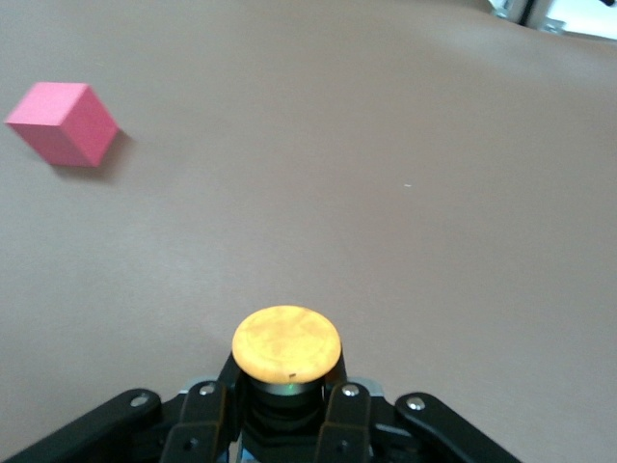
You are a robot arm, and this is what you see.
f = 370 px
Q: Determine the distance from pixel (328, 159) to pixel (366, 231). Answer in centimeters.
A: That's roughly 8.9 centimetres.
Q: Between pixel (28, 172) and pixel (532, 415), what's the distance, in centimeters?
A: Looks like 50.4 centimetres.
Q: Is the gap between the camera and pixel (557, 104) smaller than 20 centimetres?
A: no
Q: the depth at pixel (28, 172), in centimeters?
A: Roughly 39.4 centimetres from the viewpoint.
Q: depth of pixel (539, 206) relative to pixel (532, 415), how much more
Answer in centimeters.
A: Pixel (539, 206) sits 7.6 centimetres further back.
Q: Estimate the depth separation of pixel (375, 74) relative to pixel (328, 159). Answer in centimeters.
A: 5.6 centimetres behind.
